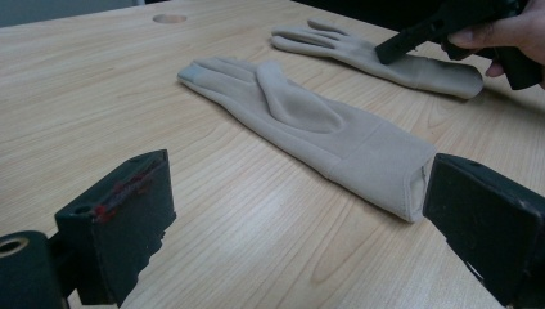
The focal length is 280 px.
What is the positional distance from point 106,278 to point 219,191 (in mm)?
115

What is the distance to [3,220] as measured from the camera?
15.1cm

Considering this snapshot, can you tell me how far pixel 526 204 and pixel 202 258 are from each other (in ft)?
0.429

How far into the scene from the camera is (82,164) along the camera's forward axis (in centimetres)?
18.6

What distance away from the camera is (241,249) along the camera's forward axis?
0.149 metres

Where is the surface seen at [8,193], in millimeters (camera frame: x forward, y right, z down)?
(164, -156, 23)

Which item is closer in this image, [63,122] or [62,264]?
[62,264]

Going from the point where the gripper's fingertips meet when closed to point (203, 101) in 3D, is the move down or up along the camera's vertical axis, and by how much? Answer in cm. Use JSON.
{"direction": "up", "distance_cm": 5.6}

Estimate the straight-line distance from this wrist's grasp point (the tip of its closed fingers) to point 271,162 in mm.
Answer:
87

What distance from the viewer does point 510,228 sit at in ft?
0.208

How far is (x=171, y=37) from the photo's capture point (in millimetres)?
363

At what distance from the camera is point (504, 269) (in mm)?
65

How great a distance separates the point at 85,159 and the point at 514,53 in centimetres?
37.5

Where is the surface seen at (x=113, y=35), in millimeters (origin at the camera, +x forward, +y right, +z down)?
(356, -204, -153)

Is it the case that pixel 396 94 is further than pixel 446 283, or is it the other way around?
pixel 396 94

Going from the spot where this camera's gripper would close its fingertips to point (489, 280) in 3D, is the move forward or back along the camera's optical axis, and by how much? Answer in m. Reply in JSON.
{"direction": "back", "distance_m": 0.044}

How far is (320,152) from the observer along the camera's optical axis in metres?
0.205

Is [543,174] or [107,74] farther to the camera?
[107,74]

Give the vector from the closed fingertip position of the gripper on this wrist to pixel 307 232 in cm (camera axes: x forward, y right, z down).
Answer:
(4.6, 1.0, 3.7)

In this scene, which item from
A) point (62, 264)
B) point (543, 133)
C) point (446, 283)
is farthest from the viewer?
point (543, 133)

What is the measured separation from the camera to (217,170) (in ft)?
0.625

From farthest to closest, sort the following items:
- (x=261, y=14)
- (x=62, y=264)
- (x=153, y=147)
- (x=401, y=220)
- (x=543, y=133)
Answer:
1. (x=261, y=14)
2. (x=543, y=133)
3. (x=153, y=147)
4. (x=401, y=220)
5. (x=62, y=264)

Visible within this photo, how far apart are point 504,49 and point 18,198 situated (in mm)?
403

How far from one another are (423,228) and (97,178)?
206 mm

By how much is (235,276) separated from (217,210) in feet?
0.137

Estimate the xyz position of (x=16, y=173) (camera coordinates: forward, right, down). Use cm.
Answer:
(17.6, -16.3, 1.2)

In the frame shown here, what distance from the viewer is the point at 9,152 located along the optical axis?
18.9 cm
